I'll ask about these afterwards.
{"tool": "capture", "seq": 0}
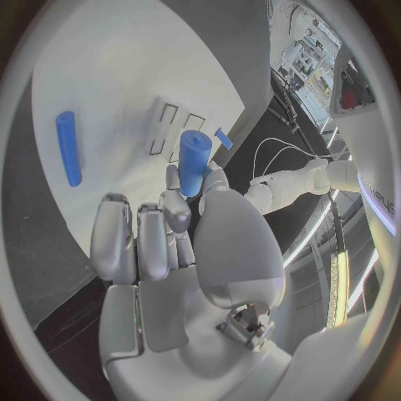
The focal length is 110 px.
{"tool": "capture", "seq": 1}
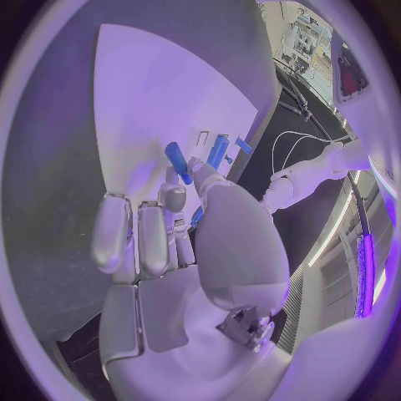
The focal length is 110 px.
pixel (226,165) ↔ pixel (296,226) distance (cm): 98.7
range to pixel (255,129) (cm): 37.3
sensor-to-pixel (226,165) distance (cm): 33.1
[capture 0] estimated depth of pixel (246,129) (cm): 47.1
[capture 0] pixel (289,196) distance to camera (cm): 31.2
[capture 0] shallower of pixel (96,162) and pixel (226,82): pixel (96,162)
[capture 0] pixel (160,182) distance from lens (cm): 22.2
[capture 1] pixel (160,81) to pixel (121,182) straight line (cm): 8.7
